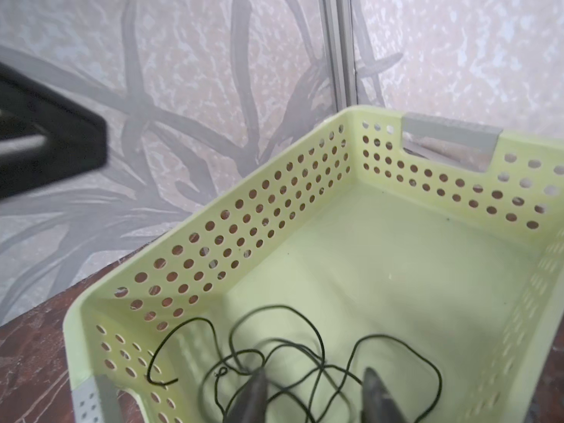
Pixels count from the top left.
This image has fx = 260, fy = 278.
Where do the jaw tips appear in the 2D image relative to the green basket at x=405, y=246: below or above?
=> below
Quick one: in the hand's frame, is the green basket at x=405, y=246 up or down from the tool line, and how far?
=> 3 cm down
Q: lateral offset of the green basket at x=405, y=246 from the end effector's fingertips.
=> 9 cm to the right
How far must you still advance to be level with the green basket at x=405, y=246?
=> about 15 cm
